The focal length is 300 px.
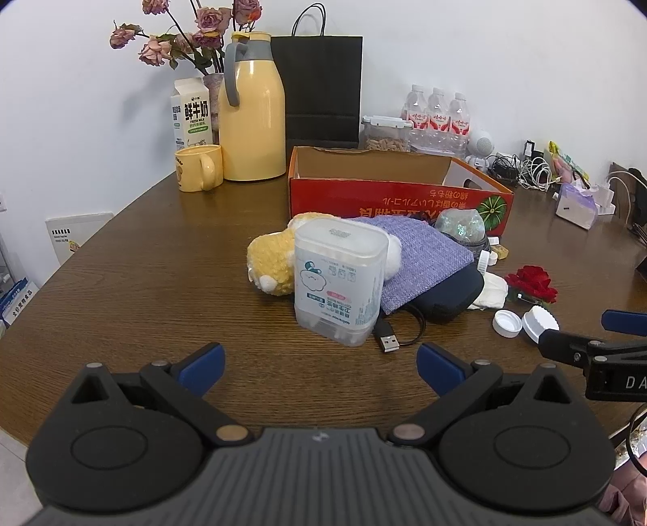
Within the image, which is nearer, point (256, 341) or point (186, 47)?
point (256, 341)

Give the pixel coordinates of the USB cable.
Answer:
[390, 342]

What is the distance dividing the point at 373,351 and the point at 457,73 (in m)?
0.827

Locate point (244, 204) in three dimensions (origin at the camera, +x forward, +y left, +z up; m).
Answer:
(0.477, 0.126, 0.108)

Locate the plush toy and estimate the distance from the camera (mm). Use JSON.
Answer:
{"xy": [275, 263], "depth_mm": 249}

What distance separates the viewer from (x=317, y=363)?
21.8 centimetres

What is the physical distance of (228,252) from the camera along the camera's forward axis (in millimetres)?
347

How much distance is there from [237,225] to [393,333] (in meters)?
0.271

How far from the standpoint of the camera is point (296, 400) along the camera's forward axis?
190 millimetres

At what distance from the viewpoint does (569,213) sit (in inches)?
20.02

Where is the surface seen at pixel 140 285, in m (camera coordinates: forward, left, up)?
(0.289, 0.199, -0.016)

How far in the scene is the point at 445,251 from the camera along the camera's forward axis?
0.266 metres

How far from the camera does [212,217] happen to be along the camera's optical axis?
43.3 cm

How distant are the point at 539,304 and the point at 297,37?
0.706m

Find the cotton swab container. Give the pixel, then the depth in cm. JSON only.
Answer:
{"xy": [339, 279], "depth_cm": 20.4}

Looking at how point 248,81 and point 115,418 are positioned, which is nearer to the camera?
point 115,418

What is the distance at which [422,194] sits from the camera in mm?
372

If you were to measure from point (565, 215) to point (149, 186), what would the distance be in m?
1.164

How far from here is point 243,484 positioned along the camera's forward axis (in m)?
0.043

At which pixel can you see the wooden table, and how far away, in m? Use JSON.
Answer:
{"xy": [121, 283], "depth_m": 0.288}
